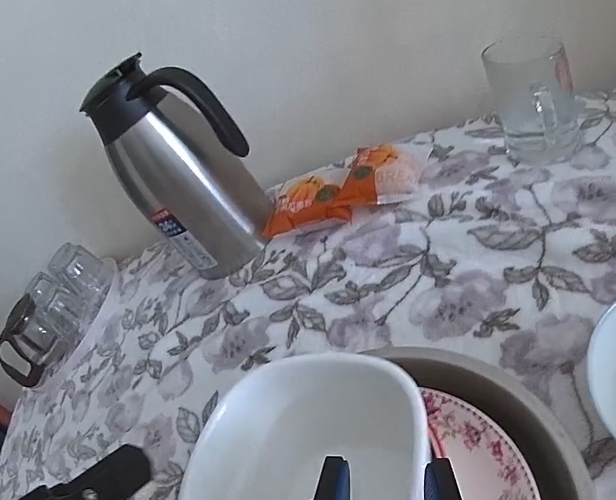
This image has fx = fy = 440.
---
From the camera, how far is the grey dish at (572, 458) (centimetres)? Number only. 15.2
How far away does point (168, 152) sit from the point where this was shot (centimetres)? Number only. 44.7
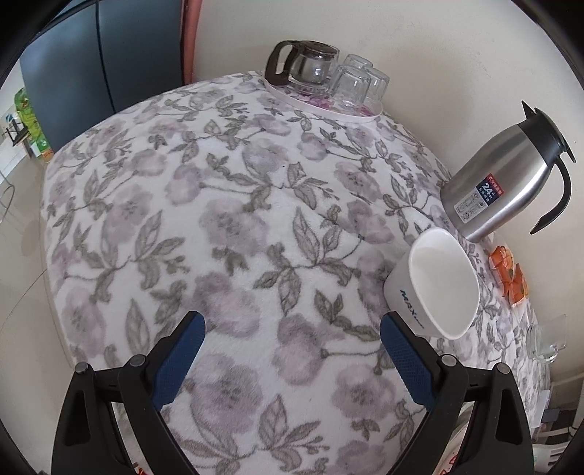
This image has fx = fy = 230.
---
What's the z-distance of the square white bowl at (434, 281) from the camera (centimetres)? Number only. 24.7
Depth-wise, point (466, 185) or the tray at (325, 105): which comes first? point (466, 185)
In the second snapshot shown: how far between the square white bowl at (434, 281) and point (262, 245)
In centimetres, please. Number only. 22.0
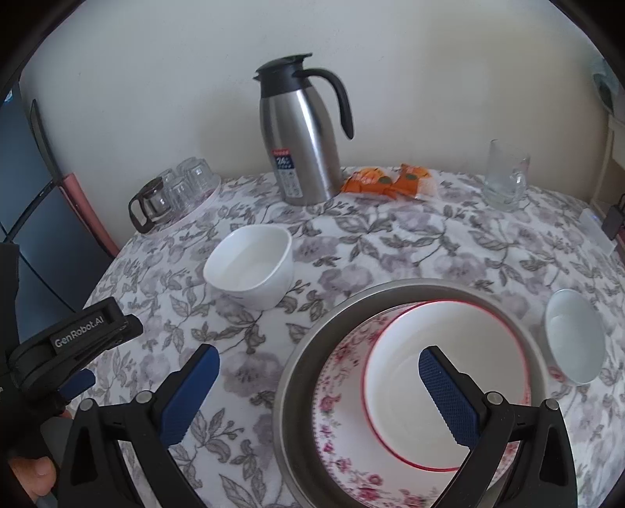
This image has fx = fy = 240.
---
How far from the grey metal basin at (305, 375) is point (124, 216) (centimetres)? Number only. 129.7
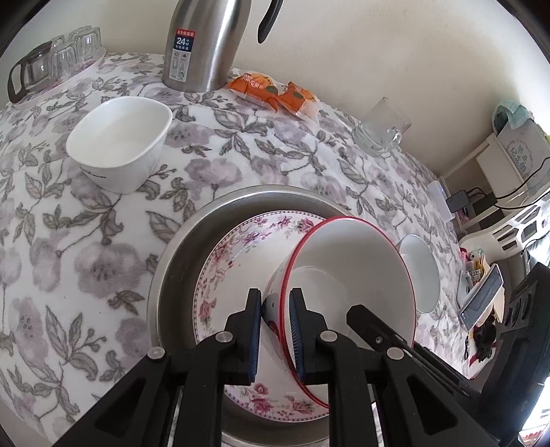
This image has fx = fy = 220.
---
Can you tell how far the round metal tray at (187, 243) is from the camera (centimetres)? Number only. 15.0
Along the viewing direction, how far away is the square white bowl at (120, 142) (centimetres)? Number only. 21.7
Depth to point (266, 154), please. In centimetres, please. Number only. 30.0
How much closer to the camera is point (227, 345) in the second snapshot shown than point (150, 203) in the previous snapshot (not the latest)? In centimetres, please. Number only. 31.9
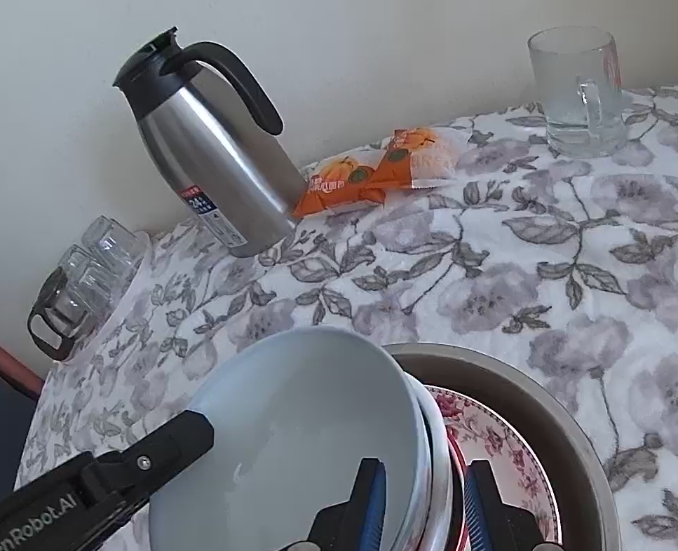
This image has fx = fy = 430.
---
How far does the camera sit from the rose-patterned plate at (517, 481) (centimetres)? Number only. 17.7
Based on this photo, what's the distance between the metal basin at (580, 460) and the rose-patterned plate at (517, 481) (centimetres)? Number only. 3.6
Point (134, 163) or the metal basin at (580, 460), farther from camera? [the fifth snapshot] point (134, 163)
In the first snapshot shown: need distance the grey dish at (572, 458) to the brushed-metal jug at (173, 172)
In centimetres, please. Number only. 43.7
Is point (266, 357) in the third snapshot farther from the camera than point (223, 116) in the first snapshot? nope
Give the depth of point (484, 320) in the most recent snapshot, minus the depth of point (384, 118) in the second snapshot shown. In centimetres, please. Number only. -11.7
